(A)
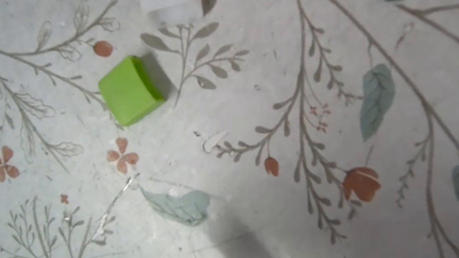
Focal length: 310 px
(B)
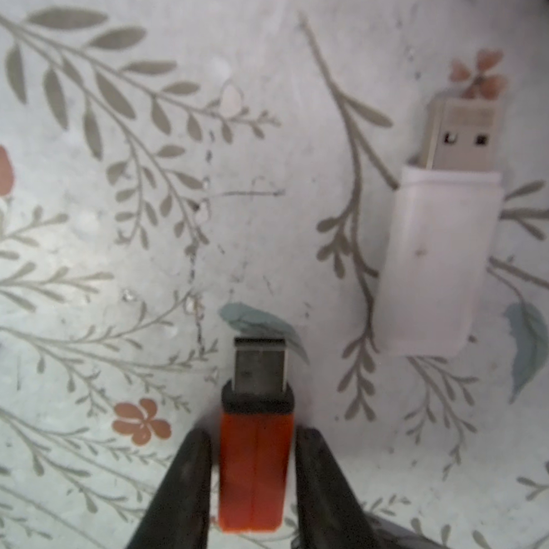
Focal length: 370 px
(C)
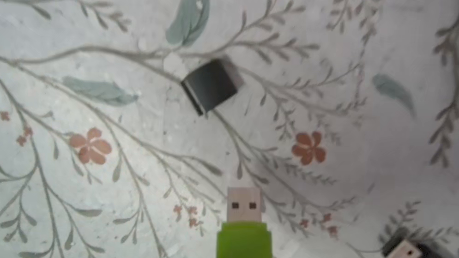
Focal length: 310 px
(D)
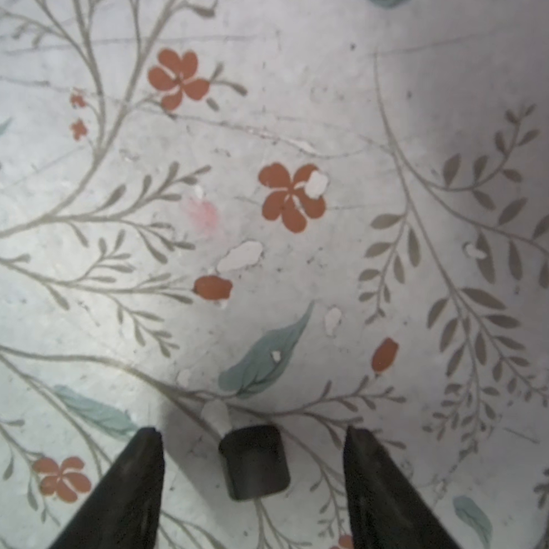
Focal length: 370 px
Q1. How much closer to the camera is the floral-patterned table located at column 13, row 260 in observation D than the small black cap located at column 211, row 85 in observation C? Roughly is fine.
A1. 2 centimetres

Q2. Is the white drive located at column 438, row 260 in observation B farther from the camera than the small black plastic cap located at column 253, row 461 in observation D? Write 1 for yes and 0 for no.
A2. 0

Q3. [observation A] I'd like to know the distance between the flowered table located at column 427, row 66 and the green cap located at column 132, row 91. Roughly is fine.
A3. around 10 centimetres

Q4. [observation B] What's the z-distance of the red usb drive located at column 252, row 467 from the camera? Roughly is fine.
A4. around 9 centimetres

